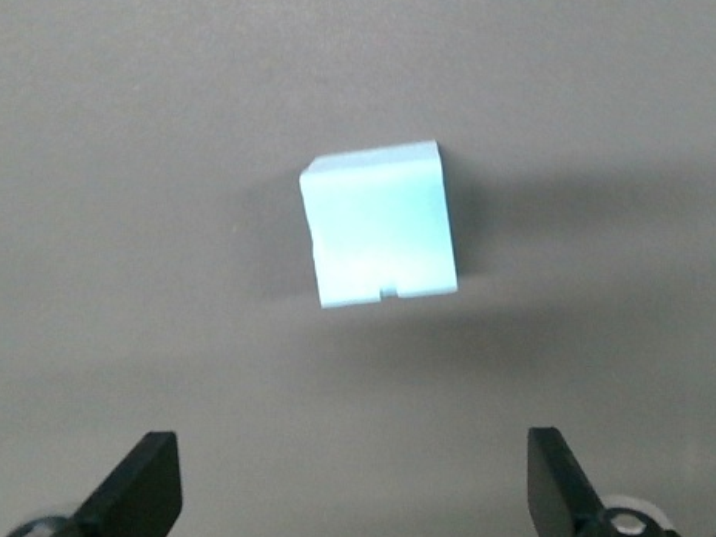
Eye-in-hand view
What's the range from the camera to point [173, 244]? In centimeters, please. 33 cm
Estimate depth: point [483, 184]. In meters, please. 0.30 m
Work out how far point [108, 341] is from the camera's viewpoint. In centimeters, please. 34 cm
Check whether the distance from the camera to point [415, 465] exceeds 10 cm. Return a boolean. True
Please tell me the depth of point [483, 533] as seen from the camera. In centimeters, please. 36 cm
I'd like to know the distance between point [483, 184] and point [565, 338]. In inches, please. 4 in
